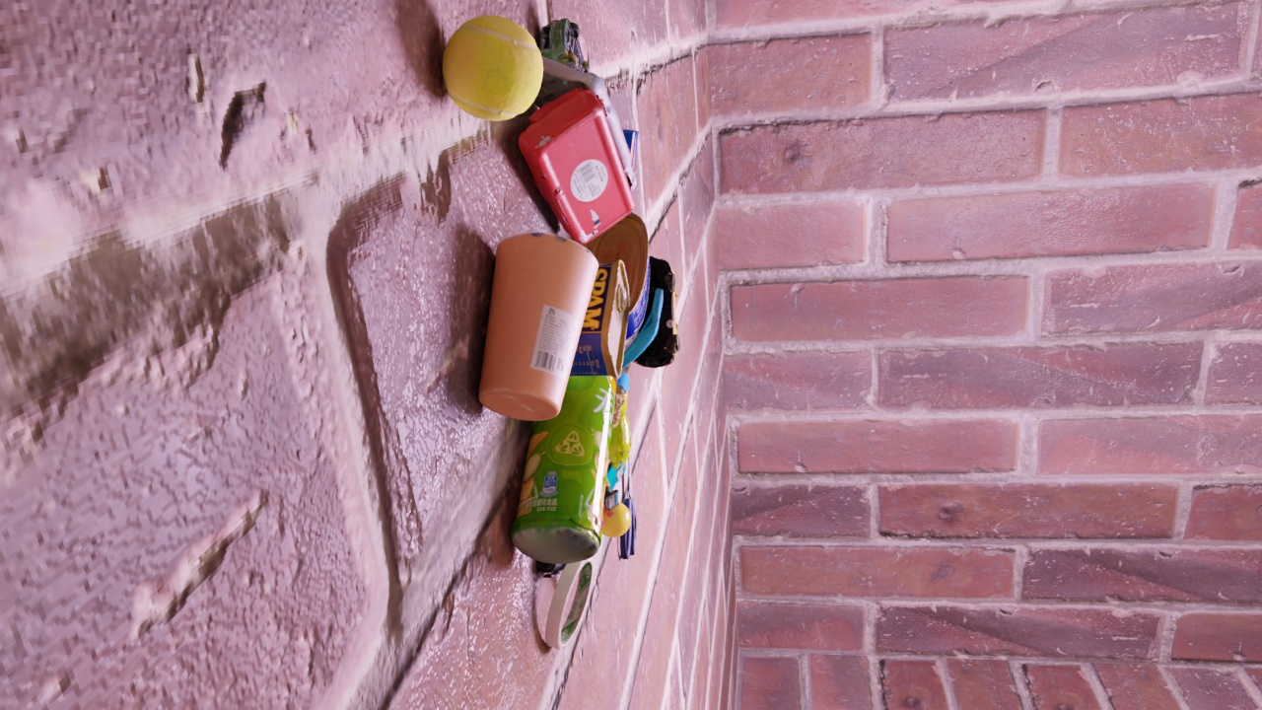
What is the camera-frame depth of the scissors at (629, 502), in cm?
119.5
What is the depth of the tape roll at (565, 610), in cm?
81.8
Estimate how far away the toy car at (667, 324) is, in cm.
124.4
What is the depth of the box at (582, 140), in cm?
81.4
